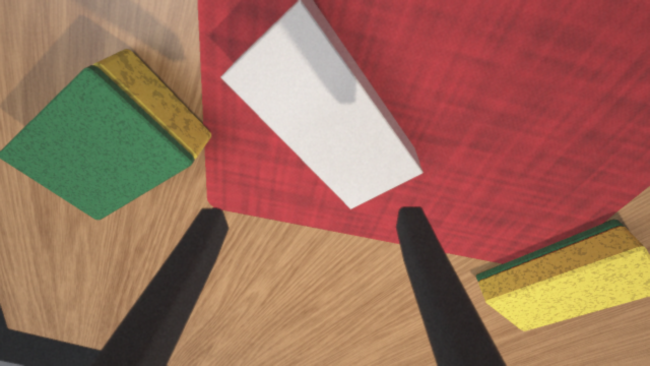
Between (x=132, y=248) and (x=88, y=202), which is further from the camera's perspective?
(x=132, y=248)

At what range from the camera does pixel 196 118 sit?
175 millimetres

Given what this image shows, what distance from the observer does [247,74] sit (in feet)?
0.433

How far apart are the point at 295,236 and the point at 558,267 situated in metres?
0.206

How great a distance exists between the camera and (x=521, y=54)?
0.477 feet

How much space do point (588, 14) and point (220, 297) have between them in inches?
14.23

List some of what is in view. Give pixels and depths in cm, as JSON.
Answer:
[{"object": "sponge", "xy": [108, 137], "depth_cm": 15.0}, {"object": "block", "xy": [324, 106], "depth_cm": 14.0}]

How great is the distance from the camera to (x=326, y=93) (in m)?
0.136

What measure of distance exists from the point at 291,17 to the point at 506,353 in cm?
45.5

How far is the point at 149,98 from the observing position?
0.493 ft

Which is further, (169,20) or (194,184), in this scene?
(194,184)

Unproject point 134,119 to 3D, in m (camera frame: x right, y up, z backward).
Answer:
(-0.094, 0.031, -0.142)

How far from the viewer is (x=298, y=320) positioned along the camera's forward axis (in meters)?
0.344

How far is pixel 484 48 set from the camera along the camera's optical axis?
0.144 m

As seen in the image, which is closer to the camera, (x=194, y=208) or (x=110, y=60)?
(x=110, y=60)

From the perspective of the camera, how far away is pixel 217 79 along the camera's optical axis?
16.2 centimetres

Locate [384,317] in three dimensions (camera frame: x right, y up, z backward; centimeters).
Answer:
(6.7, -15.3, -32.8)

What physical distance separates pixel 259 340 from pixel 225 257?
0.590 ft
